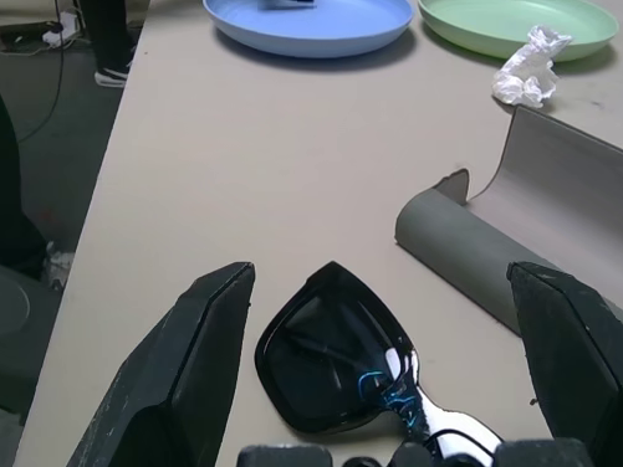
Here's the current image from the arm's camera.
**what is distance of point (274,398) to the camera
Use a full sentence.**
Along the camera's viewing axis, point (274,398) is 17.6 cm out.

**what is distance of point (495,416) to the camera
Use a full sentence.**
Along the camera's viewing axis, point (495,416) is 17.5 cm out.

**what is distance of point (149,321) to the camera
Use a full sentence.**
Along the camera's viewing axis, point (149,321) is 20.0 cm out.

